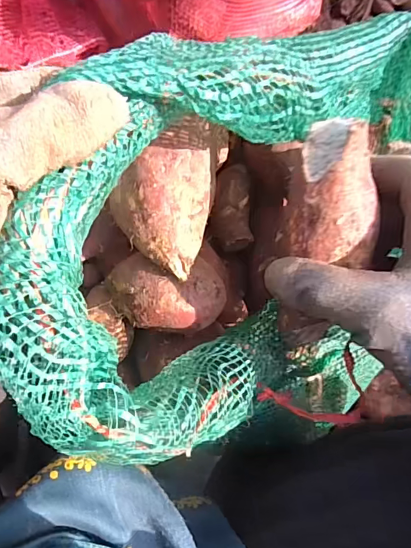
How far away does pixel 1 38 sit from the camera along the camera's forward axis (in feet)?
2.189

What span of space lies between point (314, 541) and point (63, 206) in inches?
10.51

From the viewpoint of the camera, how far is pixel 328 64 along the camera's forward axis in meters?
0.247

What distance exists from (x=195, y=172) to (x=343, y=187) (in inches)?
3.37

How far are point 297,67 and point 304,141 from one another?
37 mm

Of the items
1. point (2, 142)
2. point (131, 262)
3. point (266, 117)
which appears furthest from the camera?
point (131, 262)

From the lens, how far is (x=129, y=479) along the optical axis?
0.285 metres

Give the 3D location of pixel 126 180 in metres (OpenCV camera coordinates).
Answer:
(-0.053, -0.055, 0.264)

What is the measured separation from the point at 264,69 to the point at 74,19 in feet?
1.941

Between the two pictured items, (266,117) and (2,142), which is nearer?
(2,142)

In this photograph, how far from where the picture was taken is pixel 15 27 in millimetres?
662

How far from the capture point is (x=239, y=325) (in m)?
0.347

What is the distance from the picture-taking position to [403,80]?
0.308 m

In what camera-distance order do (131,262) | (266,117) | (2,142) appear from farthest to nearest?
(131,262)
(266,117)
(2,142)

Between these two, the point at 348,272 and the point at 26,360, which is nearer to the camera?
the point at 26,360

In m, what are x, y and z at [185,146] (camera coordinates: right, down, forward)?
(-0.017, -0.075, 0.268)

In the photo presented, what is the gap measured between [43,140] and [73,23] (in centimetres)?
63.4

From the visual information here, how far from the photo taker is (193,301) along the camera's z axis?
10.99 inches

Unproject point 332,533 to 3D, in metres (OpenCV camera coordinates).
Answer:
(0.081, 0.172, 0.265)

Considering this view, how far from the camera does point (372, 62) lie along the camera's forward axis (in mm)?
273

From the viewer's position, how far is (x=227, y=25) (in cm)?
59.5

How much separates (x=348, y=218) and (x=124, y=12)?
1.830ft
